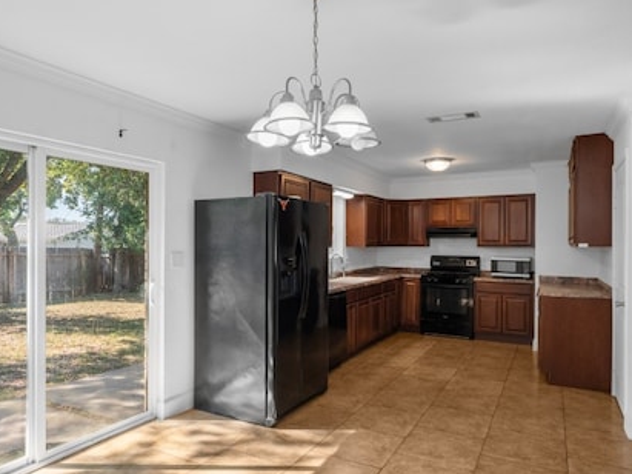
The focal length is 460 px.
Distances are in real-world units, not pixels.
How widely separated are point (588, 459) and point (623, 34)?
2.53 meters

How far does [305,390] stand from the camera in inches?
154

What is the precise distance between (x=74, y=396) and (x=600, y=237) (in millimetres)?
4545

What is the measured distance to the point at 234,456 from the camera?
9.86 feet

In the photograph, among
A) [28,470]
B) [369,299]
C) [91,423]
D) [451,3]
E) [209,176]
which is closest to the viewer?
[451,3]

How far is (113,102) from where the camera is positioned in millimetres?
3257

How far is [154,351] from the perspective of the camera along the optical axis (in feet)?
12.1

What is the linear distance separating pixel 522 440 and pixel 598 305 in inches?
68.0

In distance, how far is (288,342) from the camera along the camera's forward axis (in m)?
3.69

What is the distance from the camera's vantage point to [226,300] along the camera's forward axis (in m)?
3.75

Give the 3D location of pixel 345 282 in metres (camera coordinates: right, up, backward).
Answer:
(0.36, -0.56, -5.78)

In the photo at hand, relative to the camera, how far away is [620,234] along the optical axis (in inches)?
157

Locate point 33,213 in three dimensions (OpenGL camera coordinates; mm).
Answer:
(-1768, 148, -2877)

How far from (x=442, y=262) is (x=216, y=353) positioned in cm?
444

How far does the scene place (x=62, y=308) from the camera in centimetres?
310

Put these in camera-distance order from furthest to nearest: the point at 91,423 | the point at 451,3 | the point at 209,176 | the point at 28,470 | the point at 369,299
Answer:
the point at 369,299 > the point at 209,176 > the point at 91,423 > the point at 28,470 > the point at 451,3

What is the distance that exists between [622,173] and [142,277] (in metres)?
3.92

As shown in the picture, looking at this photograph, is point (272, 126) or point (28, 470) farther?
point (28, 470)

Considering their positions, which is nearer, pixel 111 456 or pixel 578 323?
pixel 111 456

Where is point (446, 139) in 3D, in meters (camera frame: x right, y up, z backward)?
(1.32, 0.98, -4.72)

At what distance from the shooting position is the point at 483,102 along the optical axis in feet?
11.5

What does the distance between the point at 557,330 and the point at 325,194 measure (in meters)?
2.71

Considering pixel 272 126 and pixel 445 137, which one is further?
pixel 445 137
